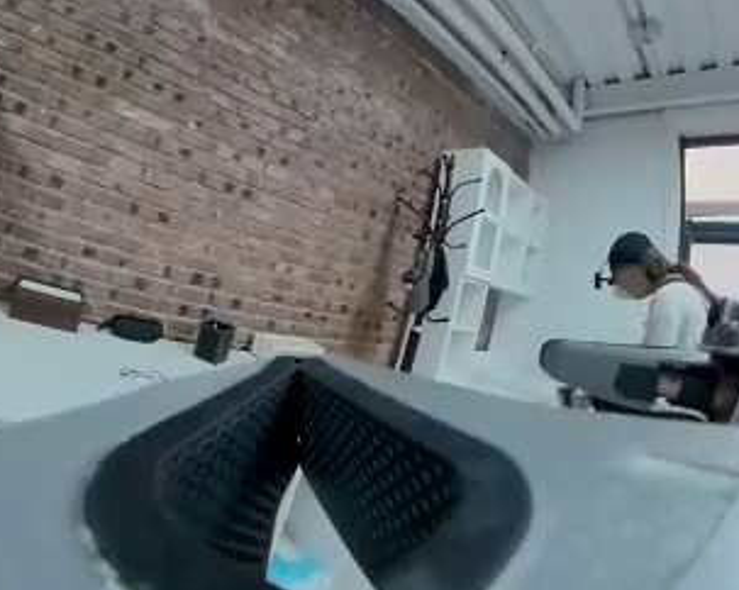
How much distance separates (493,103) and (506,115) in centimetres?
21.4

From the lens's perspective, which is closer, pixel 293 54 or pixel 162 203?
pixel 162 203

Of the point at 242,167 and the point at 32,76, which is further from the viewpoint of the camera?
the point at 242,167

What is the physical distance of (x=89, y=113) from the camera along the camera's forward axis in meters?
0.813

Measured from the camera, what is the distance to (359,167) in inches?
64.02

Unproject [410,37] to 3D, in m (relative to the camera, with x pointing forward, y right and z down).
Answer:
(1.700, 0.284, -1.372)

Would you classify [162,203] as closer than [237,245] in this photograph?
Yes

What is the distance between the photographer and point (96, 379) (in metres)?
0.739

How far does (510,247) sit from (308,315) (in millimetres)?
1334

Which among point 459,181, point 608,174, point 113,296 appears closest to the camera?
point 113,296

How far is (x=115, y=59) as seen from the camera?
0.810m

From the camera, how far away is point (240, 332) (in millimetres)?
1400

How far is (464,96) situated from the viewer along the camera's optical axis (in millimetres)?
2130

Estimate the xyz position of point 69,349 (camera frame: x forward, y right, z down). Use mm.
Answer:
(786, -747, 193)

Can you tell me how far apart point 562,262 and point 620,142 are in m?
1.014

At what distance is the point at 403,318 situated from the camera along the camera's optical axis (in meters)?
2.079

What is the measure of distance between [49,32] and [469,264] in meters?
1.955

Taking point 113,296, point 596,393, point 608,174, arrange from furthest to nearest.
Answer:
1. point 608,174
2. point 113,296
3. point 596,393

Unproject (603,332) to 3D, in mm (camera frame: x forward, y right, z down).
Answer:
(2463, 1578, 324)

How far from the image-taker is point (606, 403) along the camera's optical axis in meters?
0.222

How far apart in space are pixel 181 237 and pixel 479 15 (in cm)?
183.9

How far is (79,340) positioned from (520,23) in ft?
9.155

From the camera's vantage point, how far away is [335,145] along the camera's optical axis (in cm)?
150.0
